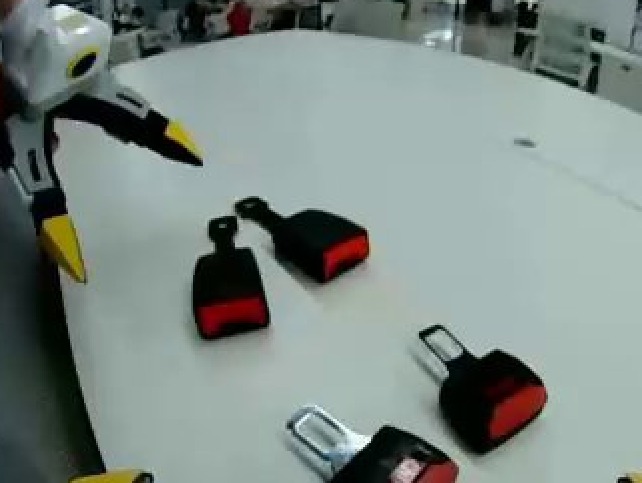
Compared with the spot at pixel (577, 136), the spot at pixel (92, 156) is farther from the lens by 112 mm.
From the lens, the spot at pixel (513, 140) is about 594 mm away.
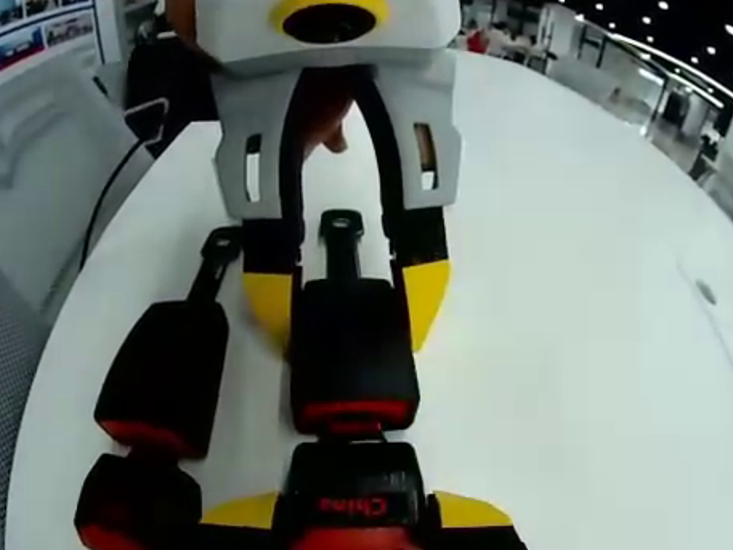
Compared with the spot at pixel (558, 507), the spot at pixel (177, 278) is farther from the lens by 85 mm.
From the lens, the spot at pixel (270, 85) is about 109 mm away.
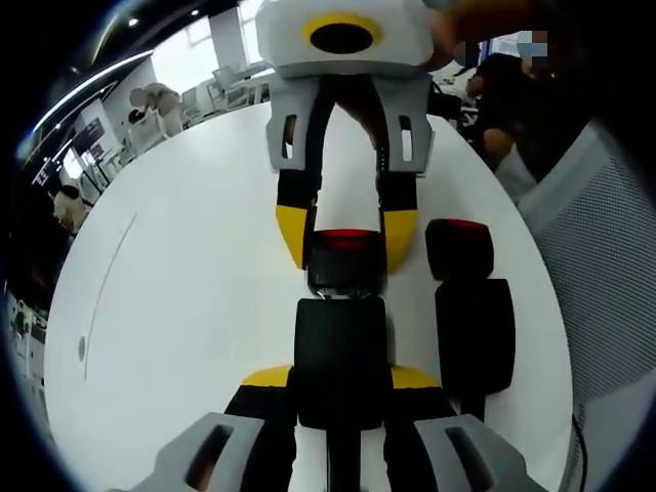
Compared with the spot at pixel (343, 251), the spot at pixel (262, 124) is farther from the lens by 213 mm.
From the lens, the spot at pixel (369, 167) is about 238 mm away.
